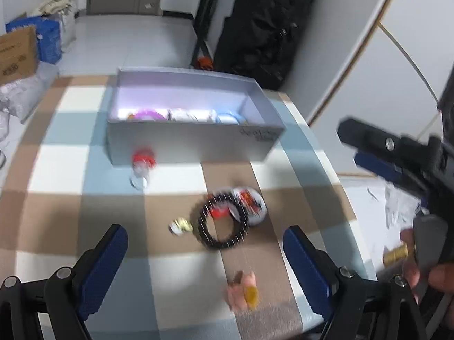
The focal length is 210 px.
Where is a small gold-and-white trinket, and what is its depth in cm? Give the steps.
Position in the image: (181, 226)
Endpoints: (168, 230), (190, 223)
Size in the image = √((190 − 168)² + (230 − 223)²) = 23 px
Physical size ≈ 2.1 cm
Depth = focal length × physical size / size in the image = 210 × 2.1 / 23 = 19.2 cm
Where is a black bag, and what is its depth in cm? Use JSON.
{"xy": [267, 23], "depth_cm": 39.1}
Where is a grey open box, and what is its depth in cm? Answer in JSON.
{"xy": [194, 144], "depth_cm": 20.8}
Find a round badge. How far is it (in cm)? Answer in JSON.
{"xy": [252, 205], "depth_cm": 21.3}
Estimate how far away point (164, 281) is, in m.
0.15
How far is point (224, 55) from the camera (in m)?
0.54
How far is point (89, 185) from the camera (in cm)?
18.8
